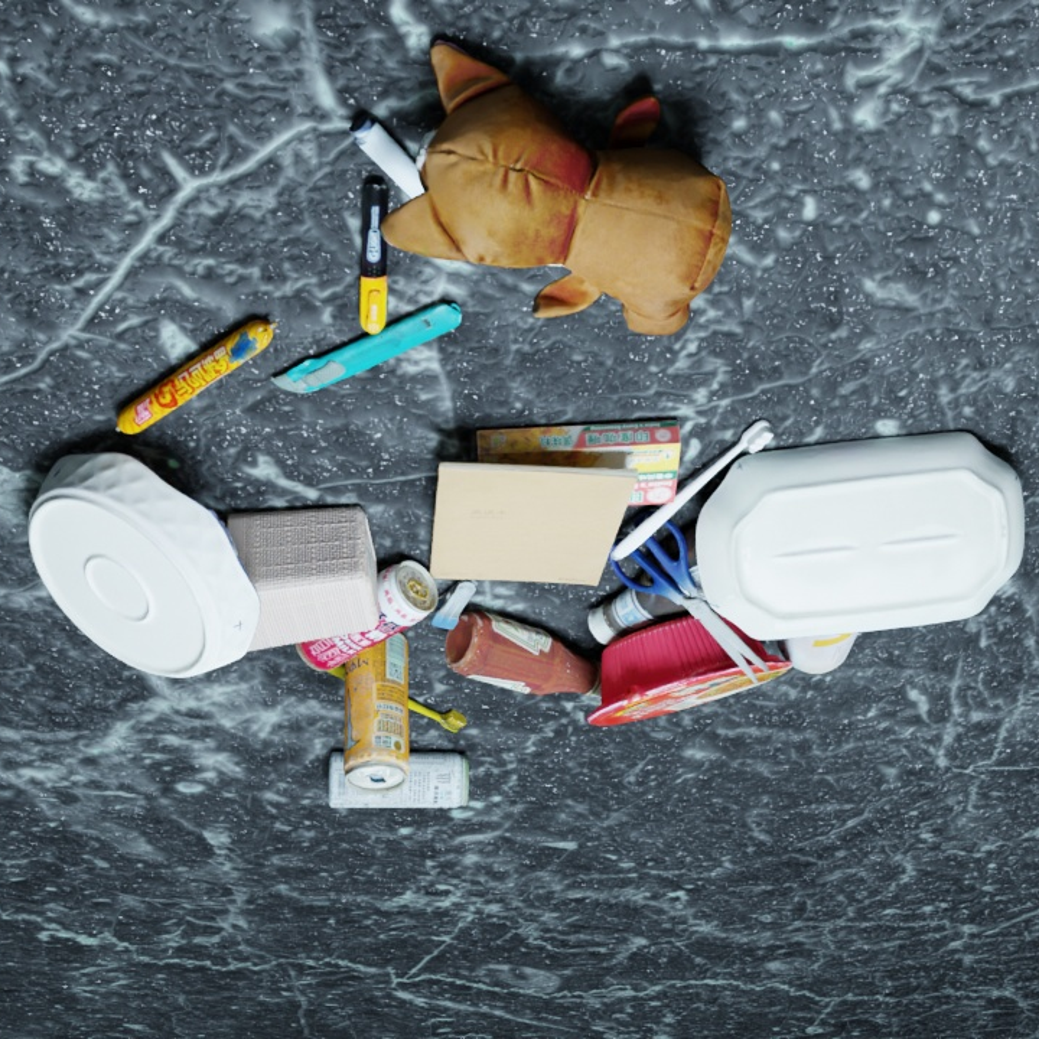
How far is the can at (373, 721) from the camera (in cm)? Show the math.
Edges: (377, 644), (377, 790)
Physical size parallel to the image plane ≈ 13.3 cm
Apparent size = 790 - 644 = 146 px
Focal length ≈ 1320 px
Distance = focal length · physical size / apparent size = 1320 · 13.3 / 146 = 120.2 cm
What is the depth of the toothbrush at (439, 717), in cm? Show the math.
Edges: (338, 666), (465, 727)
Physical size parallel to the image plane ≈ 14.0 cm
Apparent size = √((465 - 338)² + (727 - 666)²) = 141 px
Distance = focal length · physical size / apparent size = 1320 · 14.0 / 141 = 131.1 cm
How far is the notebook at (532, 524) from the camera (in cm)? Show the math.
Edges: (433, 518), (620, 527)
Physical size parallel to the image plane ≈ 15.2 cm
Apparent size = √((620 - 433)² + (527 - 518)²) = 187 px
Distance = focal length · physical size / apparent size = 1320 · 15.2 / 187 = 107.3 cm
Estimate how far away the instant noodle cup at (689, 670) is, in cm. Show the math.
Edges: (590, 724), (784, 660)
Physical size parallel to the image plane ≈ 18.5 cm
Apparent size = √((784 - 590)² + (724 - 660)²) = 204 px
Distance = focal length · physical size / apparent size = 1320 · 18.5 / 204 = 119.7 cm
